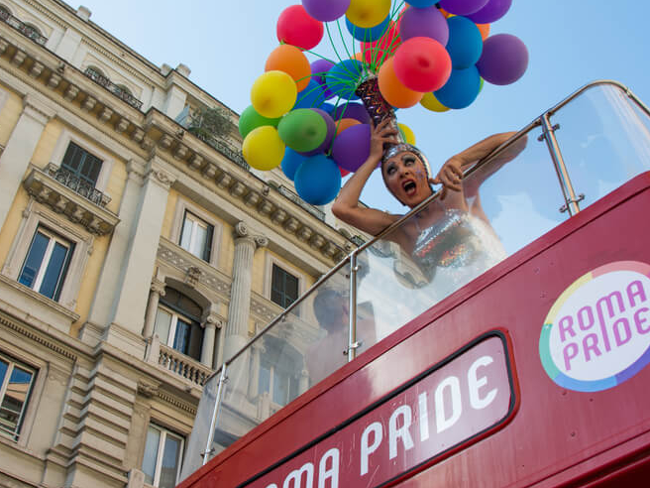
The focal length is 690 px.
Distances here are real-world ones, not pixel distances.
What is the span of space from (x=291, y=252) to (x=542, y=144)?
18813 mm

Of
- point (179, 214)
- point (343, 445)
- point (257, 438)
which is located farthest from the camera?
point (179, 214)

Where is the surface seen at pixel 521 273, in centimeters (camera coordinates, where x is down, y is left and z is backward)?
(14, -97, -345)

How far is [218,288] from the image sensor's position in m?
19.7

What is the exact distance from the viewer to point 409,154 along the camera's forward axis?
5460mm

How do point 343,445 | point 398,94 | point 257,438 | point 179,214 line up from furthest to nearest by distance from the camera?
point 179,214, point 398,94, point 257,438, point 343,445

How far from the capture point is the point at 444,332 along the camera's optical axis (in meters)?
3.73

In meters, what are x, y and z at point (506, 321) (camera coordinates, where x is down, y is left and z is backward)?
(0.37, -0.87, -3.35)

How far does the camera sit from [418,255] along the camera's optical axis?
14.7ft

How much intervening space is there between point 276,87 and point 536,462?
4.24 m

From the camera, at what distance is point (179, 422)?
626 inches

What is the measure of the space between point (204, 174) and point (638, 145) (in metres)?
18.9

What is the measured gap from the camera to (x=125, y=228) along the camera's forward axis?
18363mm

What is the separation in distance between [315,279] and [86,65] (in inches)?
409

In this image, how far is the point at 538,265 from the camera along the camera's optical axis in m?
3.39

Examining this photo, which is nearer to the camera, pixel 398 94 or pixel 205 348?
pixel 398 94

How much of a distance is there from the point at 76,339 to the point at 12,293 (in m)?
1.76

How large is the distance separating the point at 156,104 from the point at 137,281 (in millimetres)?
8495

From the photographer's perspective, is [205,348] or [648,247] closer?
[648,247]

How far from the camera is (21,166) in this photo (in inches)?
667

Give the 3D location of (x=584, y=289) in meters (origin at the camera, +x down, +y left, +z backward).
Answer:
(0.19, -1.12, -3.06)

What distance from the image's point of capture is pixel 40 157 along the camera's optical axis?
17767 mm

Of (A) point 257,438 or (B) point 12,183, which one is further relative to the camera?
(B) point 12,183
